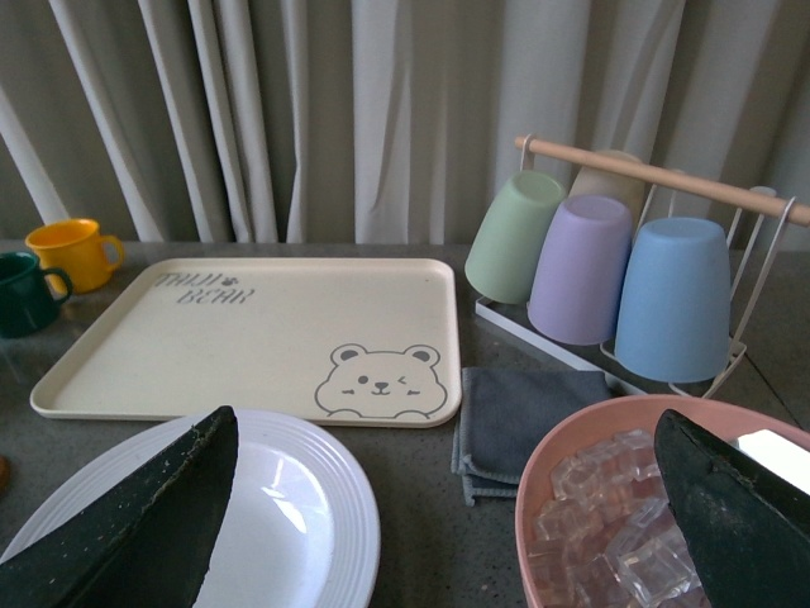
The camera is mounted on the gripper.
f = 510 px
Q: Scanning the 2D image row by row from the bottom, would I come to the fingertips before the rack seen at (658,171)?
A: yes
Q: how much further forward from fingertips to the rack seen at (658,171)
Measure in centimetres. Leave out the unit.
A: 33.7
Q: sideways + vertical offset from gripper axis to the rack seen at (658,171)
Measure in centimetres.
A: 19.9 to the right and 3.8 down
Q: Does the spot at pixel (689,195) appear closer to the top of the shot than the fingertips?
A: yes
